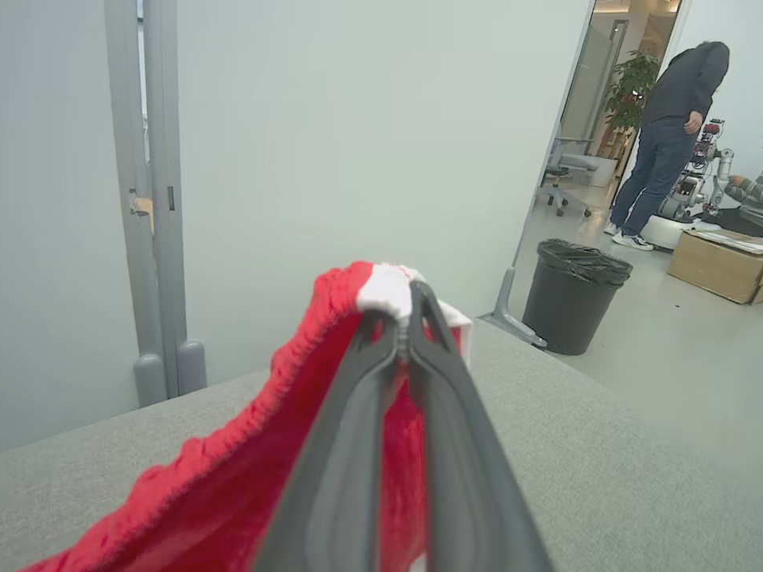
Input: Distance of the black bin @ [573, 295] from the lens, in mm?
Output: 1181 millimetres
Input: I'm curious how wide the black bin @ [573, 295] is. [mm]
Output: 242 millimetres
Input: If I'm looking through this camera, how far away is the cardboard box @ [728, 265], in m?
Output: 2.335 metres
